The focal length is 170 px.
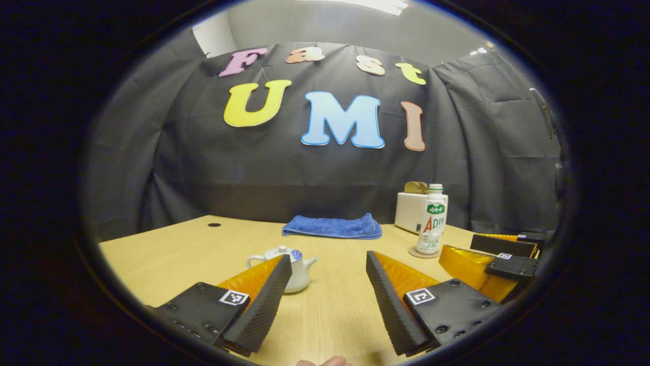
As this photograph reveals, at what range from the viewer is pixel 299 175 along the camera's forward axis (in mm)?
667

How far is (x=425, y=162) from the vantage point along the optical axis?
2.292 ft

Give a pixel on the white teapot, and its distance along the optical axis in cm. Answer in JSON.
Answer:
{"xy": [300, 272], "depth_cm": 22.9}

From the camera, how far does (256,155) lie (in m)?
0.65

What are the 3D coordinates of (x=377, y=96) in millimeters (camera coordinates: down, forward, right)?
(-530, 677, 268)

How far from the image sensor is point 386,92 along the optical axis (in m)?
0.68

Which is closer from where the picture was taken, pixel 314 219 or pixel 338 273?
pixel 338 273

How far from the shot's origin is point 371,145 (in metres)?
0.68

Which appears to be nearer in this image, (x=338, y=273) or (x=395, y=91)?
(x=338, y=273)

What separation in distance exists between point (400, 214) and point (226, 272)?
65.0 centimetres

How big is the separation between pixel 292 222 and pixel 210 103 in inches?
33.86

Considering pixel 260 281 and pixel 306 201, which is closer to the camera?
pixel 260 281

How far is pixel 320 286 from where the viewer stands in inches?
9.68

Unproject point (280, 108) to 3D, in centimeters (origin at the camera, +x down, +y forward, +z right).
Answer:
(-42.5, 65.3, -20.8)

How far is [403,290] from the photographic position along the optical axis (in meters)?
0.07

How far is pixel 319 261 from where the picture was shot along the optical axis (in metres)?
0.35

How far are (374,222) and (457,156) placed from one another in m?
0.67

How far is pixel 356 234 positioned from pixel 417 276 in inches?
17.58

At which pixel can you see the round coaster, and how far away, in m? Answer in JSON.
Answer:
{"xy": [413, 253], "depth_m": 0.362}
